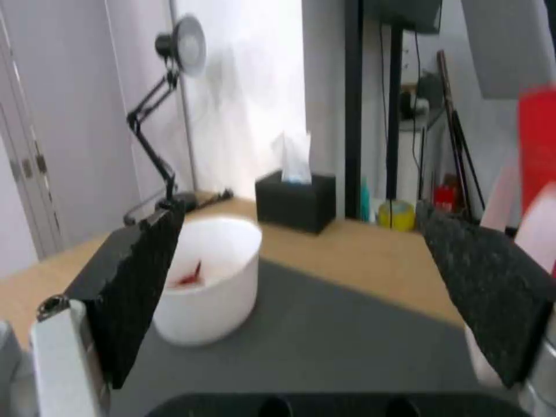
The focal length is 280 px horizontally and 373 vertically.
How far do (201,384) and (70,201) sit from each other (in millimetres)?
1028

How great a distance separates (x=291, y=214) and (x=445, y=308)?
0.410 metres

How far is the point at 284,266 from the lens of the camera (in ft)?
2.086

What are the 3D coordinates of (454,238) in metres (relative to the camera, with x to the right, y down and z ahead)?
(0.064, 0.008, 0.101)

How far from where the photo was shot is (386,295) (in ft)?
1.713

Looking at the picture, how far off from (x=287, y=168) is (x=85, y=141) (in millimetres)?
887

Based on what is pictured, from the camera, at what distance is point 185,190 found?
118.4 cm

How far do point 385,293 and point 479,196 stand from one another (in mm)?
2330

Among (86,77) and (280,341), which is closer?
(280,341)

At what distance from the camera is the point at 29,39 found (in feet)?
3.257

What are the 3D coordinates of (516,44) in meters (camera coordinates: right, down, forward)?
(1.103, -0.568, 1.284)

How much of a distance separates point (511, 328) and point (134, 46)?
135.8 cm

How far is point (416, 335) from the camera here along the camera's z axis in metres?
0.432

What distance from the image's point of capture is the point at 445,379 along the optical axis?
14.49 inches

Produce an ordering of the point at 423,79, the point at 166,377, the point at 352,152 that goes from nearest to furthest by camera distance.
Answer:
the point at 166,377 → the point at 352,152 → the point at 423,79

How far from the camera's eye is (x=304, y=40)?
794 mm

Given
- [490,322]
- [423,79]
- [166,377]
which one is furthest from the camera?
[423,79]

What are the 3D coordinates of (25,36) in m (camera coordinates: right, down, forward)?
(-0.882, -0.454, 0.986)

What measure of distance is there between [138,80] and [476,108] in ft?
8.710

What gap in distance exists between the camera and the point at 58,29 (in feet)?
3.466

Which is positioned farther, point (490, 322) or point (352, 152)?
point (352, 152)

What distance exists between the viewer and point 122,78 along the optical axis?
1234mm

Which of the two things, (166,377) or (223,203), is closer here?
(166,377)
